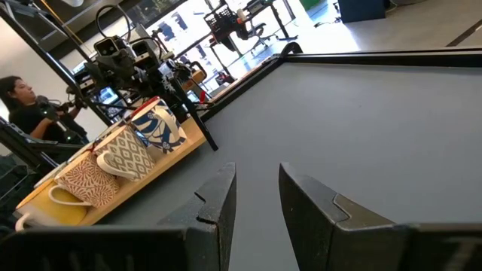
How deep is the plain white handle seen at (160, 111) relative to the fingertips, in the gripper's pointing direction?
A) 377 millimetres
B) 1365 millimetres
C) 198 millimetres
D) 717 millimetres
A)
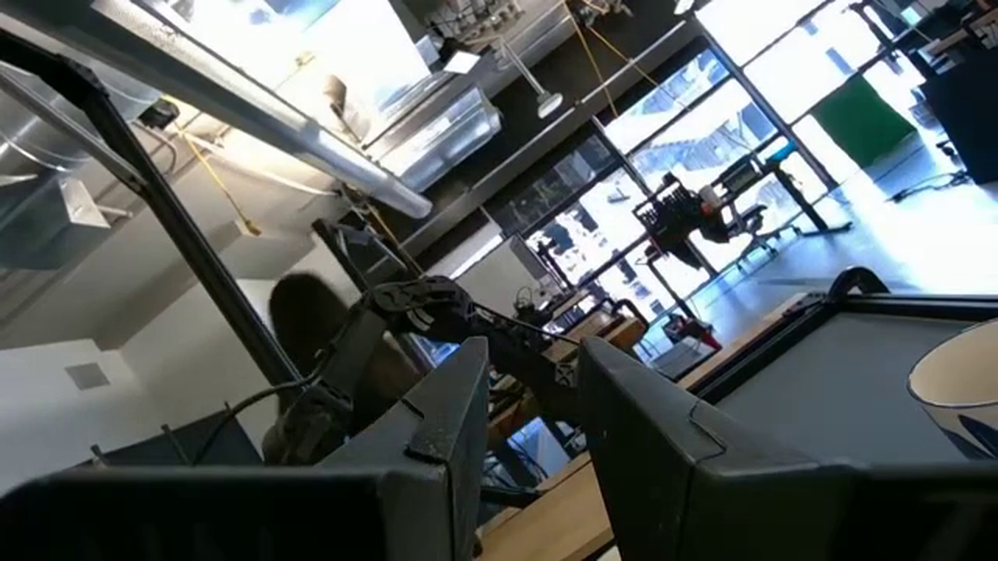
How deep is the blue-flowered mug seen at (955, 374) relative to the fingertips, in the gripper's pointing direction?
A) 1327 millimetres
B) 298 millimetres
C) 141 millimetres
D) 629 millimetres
C)
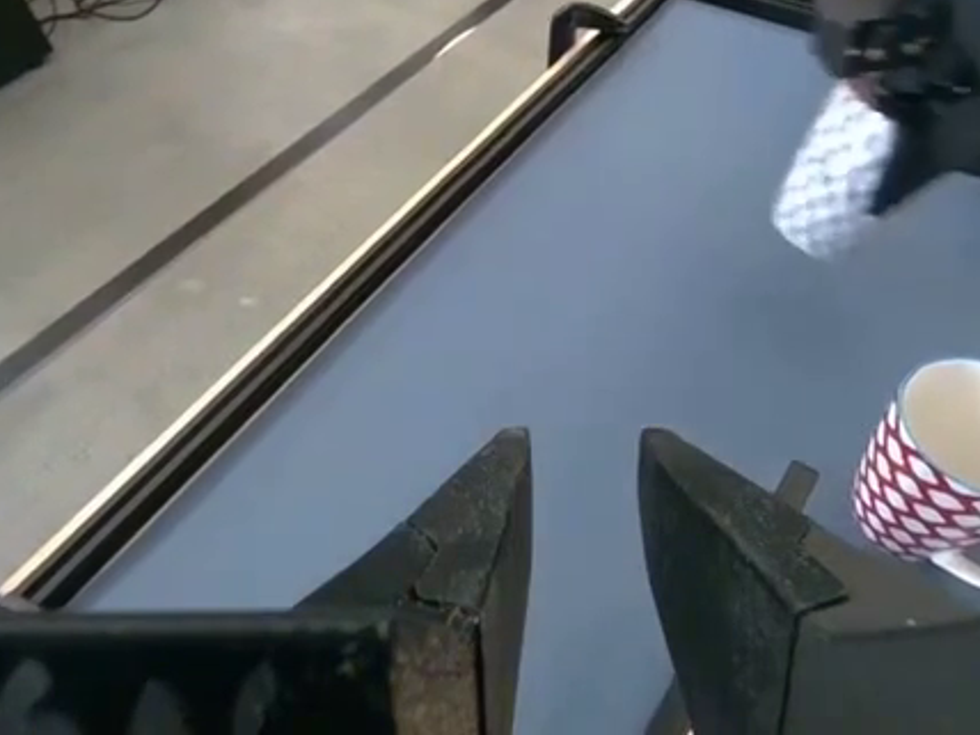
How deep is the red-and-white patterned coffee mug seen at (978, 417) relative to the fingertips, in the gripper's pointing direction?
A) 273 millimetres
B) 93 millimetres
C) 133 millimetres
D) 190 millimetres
A)
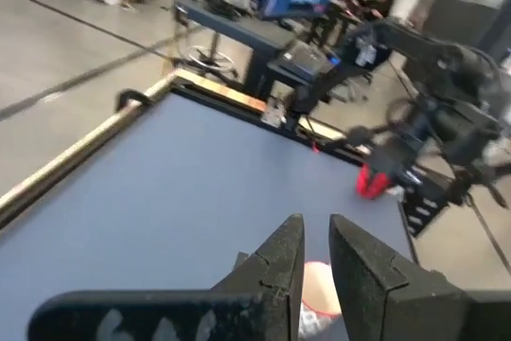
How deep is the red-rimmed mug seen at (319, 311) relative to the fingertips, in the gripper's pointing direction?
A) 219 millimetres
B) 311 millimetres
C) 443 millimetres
A)
